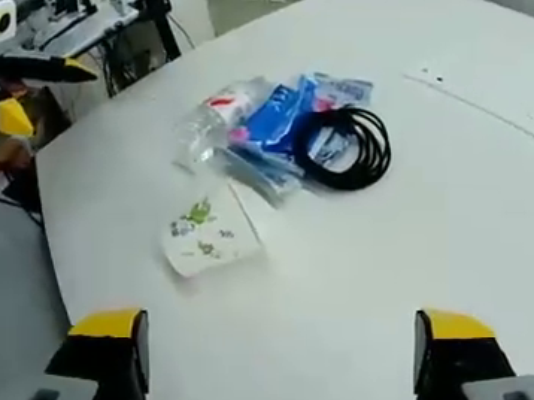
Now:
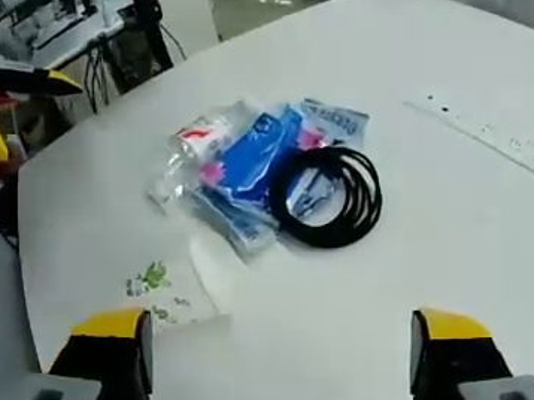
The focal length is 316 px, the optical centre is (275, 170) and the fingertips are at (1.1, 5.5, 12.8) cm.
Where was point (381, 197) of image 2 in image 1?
[390, 149]
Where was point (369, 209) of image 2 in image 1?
[380, 158]
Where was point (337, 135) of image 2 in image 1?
[346, 100]
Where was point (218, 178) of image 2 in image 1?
[245, 137]
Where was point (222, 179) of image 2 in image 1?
[250, 137]
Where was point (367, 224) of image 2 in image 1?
[380, 169]
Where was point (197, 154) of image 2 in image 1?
[224, 119]
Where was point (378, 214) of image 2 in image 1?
[388, 161]
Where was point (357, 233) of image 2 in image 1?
[372, 177]
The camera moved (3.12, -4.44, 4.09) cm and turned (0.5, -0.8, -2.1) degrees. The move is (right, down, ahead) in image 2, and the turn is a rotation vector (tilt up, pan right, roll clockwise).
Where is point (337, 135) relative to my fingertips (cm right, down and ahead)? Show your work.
Match in image 1: (346, 100)
Lens distortion: small
Without the rotation = (346, 100) rotated by (-0.5, 0.8, 2.1) degrees = (353, 105)
Disparity in y = 105 − 135 = -30 px
Pixels from centre = 105 − 170 = -65 px
Depth = (focal length × move down − pixels from centre × move ahead) / disparity = (316 × (-4.44) − (-65) × 4.09) / (-30) = (-1403.04 − (-265.85)) / (-30) = -1137.19 / (-30) = 37.9 cm
Right of the camera ≈ 7.6 cm
Down from the camera ≈ -4.3 cm
Offset = (right, down, depth) − fingertips = (7.6, -4.3, 37.9) − (1.1, 5.5, 12.8) = (6.5, -9.8, 25.1) cm
Between the fingers? no
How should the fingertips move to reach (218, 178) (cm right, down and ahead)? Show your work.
Match in image 1: (245, 137)
Lens distortion: small
Without the rotation = (245, 137) rotated by (-0.5, 0.8, 2.1) degrees = (251, 139)
Disparity in y = 139 − 178 = -39 px
Pixels from centre = 139 − 170 = -31 px
Depth = (focal length × move down − pixels from centre × move ahead) / disparity = (316 × (-4.44) − (-31) × 4.09) / (-39) = (-1403.04 − (-126.79)) / (-39) = -1276.25 / (-39) = 32.7 cm
Right of the camera = (x − centre x) × depth / focal length = (218 − 275) × 32.7 / 316 = -5.9 cm
Down from the camera = (y − centre y) × depth / focal length = (178 − 170) × 32.7 / 316 = 0.8 cm
Offset = (right, down, depth) − fingertips = (-5.9, 0.8, 32.7) − (1.1, 5.5, 12.8) = (-7.0, -4.7, 19.9) cm
Between the fingers? no
